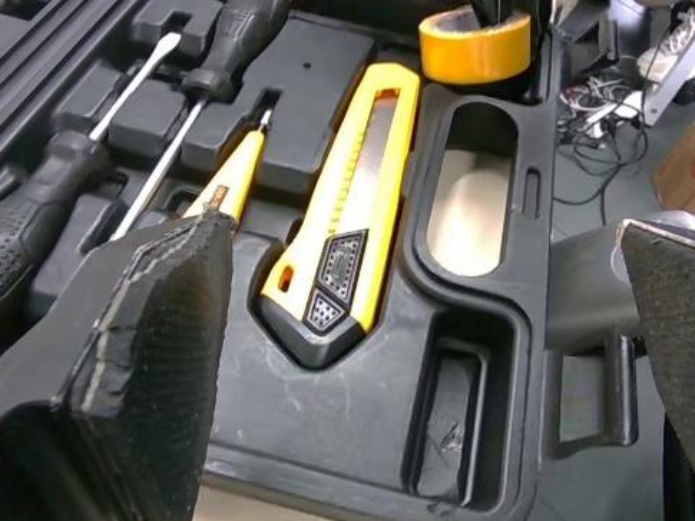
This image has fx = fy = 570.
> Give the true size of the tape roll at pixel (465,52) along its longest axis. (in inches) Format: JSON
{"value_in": 1.7}
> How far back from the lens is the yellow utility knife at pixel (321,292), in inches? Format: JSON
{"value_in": 6.9}
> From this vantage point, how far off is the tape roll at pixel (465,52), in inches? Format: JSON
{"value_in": 8.4}
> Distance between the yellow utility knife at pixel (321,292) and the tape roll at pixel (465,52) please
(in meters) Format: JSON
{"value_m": 0.110}
